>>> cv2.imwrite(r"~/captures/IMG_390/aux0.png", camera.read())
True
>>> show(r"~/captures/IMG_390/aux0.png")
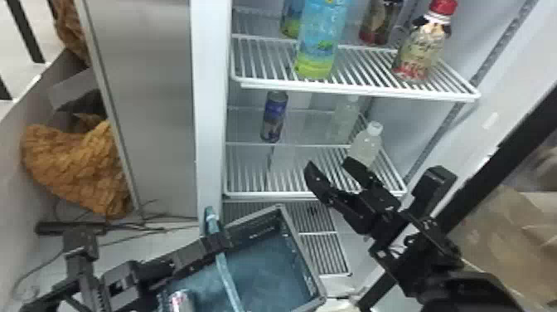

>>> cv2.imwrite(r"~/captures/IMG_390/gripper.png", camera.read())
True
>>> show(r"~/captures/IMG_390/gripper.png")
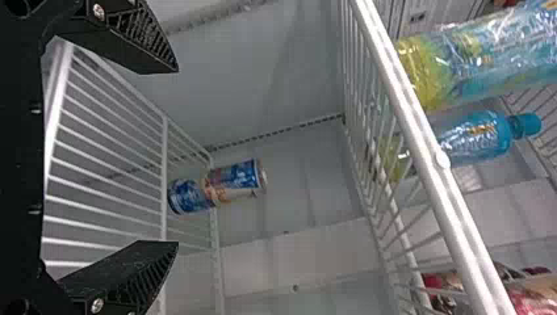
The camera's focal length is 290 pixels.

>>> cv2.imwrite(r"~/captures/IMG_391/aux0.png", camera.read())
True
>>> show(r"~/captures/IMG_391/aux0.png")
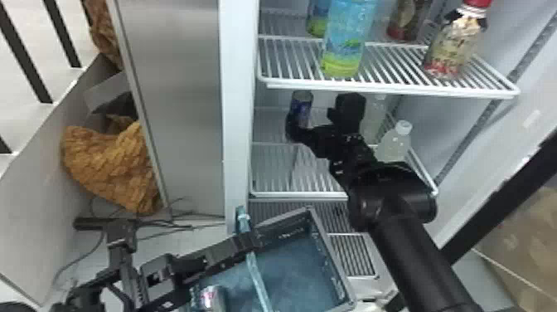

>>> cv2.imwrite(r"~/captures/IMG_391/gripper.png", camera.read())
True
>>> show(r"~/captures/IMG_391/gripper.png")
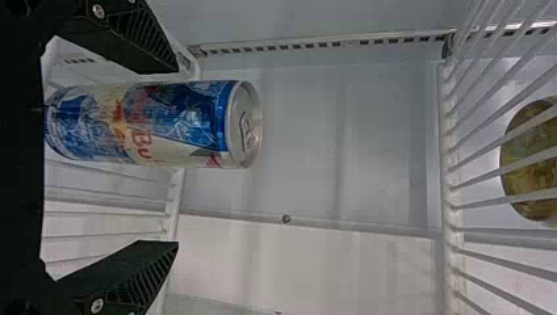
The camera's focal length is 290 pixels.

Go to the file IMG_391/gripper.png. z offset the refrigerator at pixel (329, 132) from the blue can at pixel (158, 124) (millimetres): 169
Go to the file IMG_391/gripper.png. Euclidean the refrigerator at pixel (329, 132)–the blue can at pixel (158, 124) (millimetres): 208
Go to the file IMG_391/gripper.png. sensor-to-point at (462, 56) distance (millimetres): 227
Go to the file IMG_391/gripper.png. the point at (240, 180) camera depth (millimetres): 337
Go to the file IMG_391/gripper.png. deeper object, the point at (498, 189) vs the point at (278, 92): point at (278, 92)
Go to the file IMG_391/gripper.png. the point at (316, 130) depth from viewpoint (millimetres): 328
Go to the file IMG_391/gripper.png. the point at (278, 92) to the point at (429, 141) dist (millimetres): 177
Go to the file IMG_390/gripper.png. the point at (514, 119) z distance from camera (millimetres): 350
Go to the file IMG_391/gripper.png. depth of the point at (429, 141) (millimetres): 297
